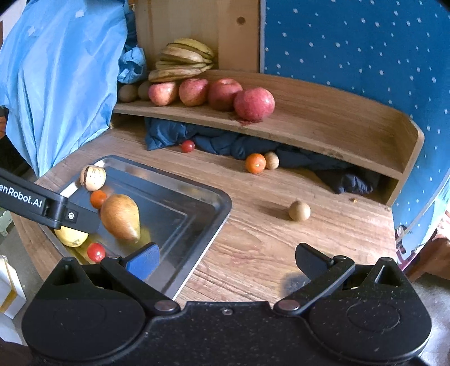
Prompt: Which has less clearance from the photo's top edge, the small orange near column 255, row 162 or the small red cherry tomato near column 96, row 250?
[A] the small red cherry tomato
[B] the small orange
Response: B

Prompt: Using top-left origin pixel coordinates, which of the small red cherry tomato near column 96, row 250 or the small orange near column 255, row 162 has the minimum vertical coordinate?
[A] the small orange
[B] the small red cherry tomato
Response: A

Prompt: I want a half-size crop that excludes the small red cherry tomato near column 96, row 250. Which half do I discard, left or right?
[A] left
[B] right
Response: A

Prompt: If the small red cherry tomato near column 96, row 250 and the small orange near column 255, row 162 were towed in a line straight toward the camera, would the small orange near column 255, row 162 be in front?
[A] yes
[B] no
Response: B

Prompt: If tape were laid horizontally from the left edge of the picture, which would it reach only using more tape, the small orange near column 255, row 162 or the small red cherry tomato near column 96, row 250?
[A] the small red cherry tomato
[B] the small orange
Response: B

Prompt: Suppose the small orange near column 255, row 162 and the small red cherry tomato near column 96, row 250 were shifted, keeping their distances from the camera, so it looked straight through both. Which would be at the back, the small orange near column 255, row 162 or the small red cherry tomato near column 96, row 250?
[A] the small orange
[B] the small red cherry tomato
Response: A

